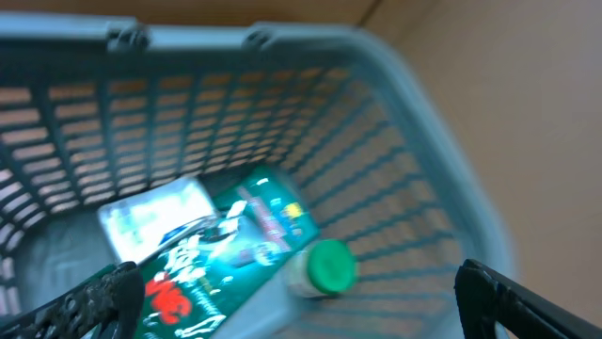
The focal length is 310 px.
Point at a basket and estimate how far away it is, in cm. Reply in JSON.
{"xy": [141, 104], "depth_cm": 25.8}
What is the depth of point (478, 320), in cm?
8.1
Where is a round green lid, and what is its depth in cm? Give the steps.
Position in the image: (331, 260)
Endpoints: (331, 240), (331, 294)
Size in pixels = 294 - 240 = 54 px
Real size ≈ 6.7 cm
Distance = focal length * real size / size in pixels = 310 * 6.7 / 54 = 38.5 cm
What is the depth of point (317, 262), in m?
0.382
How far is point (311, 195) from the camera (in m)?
0.491
